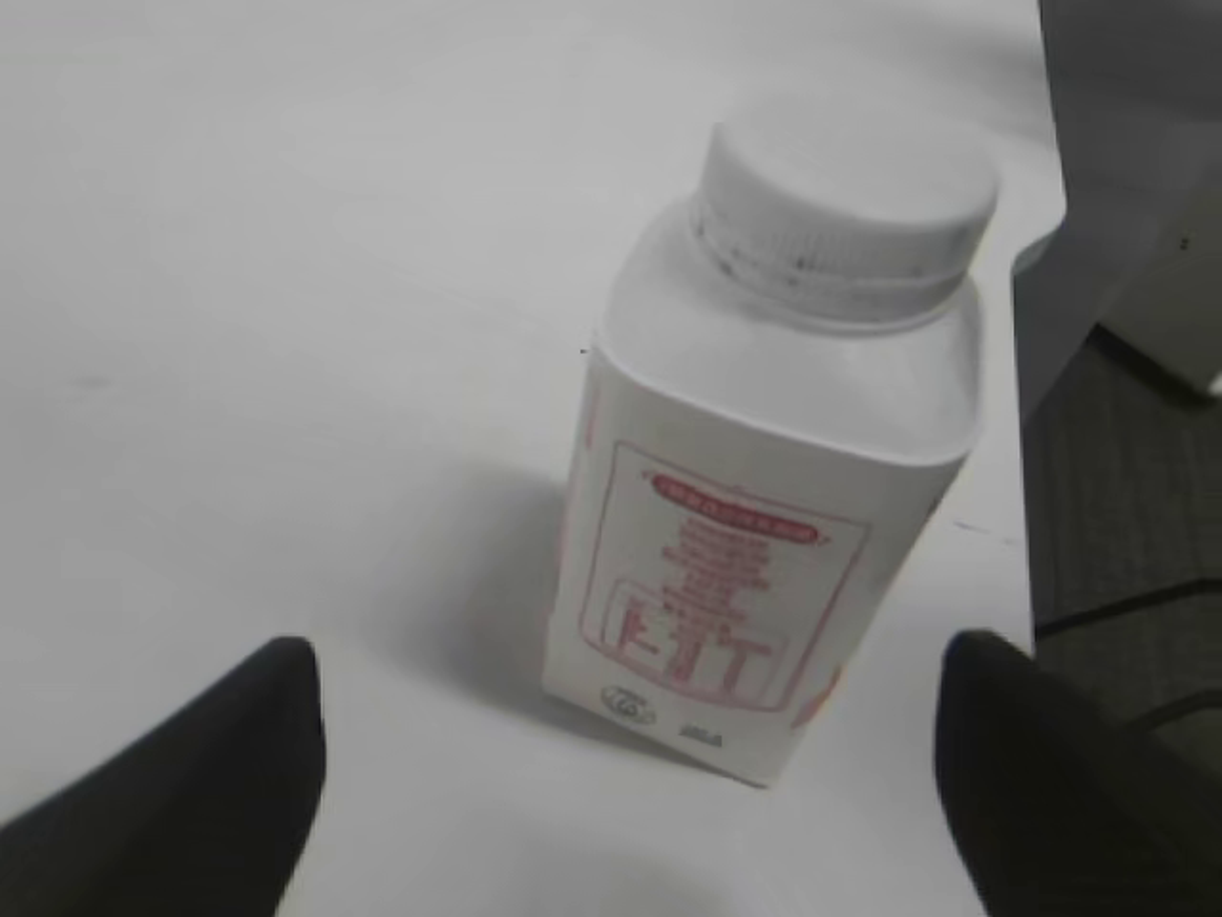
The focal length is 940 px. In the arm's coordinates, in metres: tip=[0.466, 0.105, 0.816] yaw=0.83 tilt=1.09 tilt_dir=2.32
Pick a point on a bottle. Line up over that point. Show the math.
Bottle: at (778, 428)
Spot straight below the gripper: (576, 854)
Offset right in the picture ~ 0.015 m
Offset up in the picture ~ 0.027 m
Picture right, in the arm's axes = (cos(yaw), sin(yaw)) = (cos(0.83), sin(0.83)) = (0.675, 0.738)
Picture up, in the arm's axes = (-sin(yaw), cos(yaw)) = (-0.738, 0.675)
Move = offset right * picture right + offset up * picture up = 0.015 * (0.675, 0.738) + 0.027 * (-0.738, 0.675) = (-0.010, 0.029) m
Goal = tip + move = (0.466, 0.105) + (-0.010, 0.029) = (0.456, 0.134) m
Distance to move = sqrt((-0.010)**2 + 0.029**2) = 0.031 m
Lined up already (within 0.02 m)? 0.031 >= 0.02, so no
